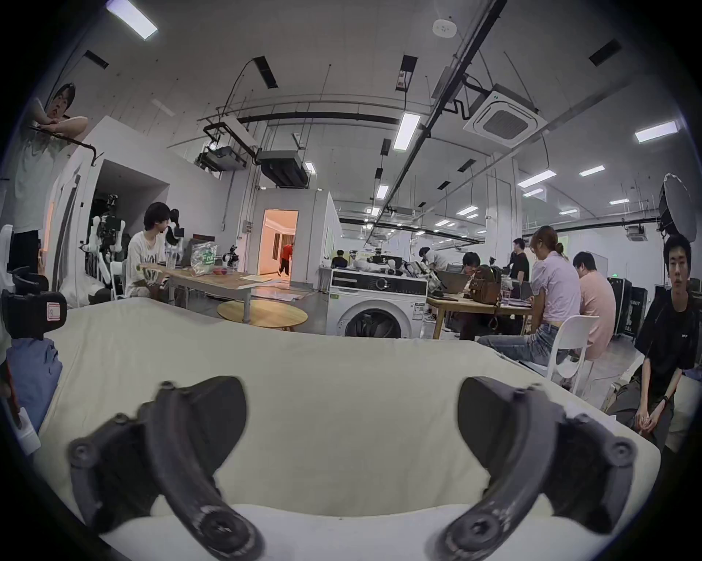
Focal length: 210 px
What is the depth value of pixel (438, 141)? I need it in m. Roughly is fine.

5.13 meters

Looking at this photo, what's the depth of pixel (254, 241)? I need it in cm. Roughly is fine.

594 centimeters

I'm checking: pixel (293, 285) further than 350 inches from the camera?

no

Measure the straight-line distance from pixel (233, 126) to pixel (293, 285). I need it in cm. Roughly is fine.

459 centimeters

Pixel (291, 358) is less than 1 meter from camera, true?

yes

